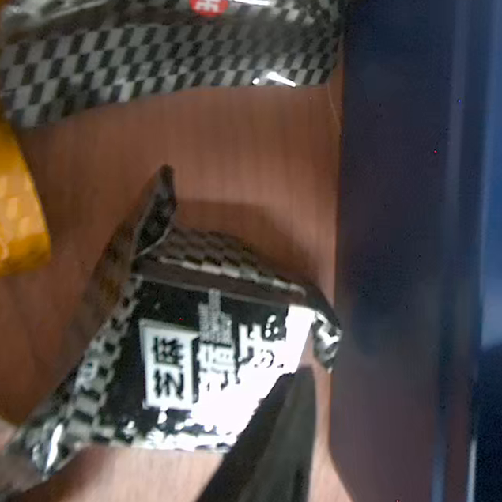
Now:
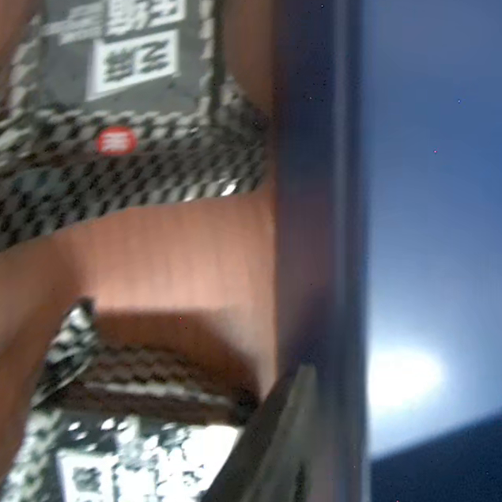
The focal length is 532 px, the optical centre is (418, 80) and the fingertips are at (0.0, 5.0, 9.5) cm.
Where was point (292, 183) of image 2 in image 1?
[375, 69]
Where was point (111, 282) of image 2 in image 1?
[182, 166]
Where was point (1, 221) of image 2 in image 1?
[83, 78]
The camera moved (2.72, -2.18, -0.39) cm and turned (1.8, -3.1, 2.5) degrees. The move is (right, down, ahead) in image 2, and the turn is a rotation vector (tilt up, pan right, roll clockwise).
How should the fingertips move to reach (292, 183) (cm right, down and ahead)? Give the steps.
Same point in image 1: (375, 69)
Lens distortion: small
Without the rotation = (375, 69) rotated by (-1.8, 3.1, -2.5) degrees = (404, 87)
Shift in x = 404 − 292 = 112 px
Pixels from centre = 404 − 418 = -14 px
Depth = (focal length × move right − pixels from centre × move ahead) ÷ shift = (532 × 2.72 − (-14) × (-0.39)) ÷ 112 = (1447.04 − 5.46) ÷ 112 = 1441.58 ÷ 112 = 12.9 cm
Right of the camera ≈ -3.1 cm
Down from the camera ≈ 2.3 cm
From the fingertips = (right, down, depth) − fingertips = (-3.1, 2.3, 12.9) − (0.0, 5.0, 9.5) = (-3.1, -2.7, 3.4) cm
Would the fingertips close on that exact spot? no
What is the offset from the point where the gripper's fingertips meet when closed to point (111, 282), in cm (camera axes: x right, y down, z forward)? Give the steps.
Same point in image 1: (182, 166)
Lens distortion: small
Without the rotation = (182, 166) rotated by (-1.8, 3.1, -2.5) degrees = (219, 191)
Shift in x = 219 − 111 = 108 px
Pixels from centre = 219 − 418 = -199 px
Depth = (focal length × move right − pixels from centre × move ahead) ÷ shift = (532 × 2.72 − (-199) × (-0.39)) ÷ 108 = (1447.04 − 77.61) ÷ 108 = 1369.43 ÷ 108 = 12.7 cm
Right of the camera ≈ -7.3 cm
Down from the camera ≈ 4.5 cm
From the fingertips = (right, down, depth) − fingertips = (-7.3, 4.5, 12.7) − (0.0, 5.0, 9.5) = (-7.3, -0.5, 3.2) cm
Would the fingertips close on that exact spot? no
